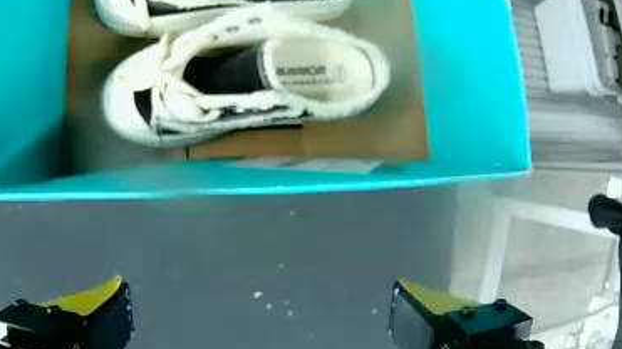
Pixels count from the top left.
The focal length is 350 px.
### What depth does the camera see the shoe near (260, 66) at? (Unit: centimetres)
Approximately 25.5 centimetres

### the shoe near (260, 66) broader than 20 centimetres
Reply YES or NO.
NO

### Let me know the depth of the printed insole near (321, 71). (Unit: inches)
Approximately 12.4 inches

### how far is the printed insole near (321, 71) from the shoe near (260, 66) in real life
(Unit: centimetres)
Approximately 8.2 centimetres

